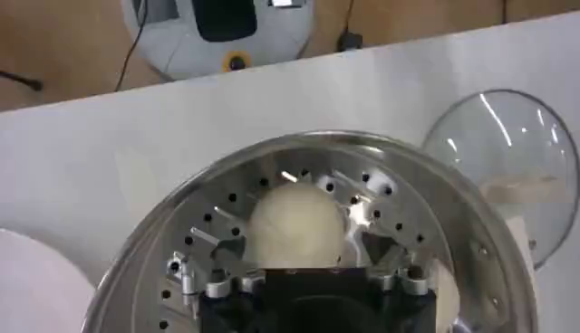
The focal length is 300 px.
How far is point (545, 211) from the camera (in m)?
0.466
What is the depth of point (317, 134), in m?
0.173
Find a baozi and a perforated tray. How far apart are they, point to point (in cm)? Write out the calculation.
Baozi: at (294, 222), depth ≈ 20.5 cm
Perforated tray: at (204, 226), depth ≈ 23.4 cm
Difference in the image plane ≈ 7.2 cm
Depth difference = 23.4 − 20.5 = 2.9 cm
Distance = √(difference in the image plane² + depth difference²) = √(7.2² + 2.9²) = 7.8 cm
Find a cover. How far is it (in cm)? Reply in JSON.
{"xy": [507, 162], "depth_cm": 46.1}
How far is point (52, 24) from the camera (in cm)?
97.6
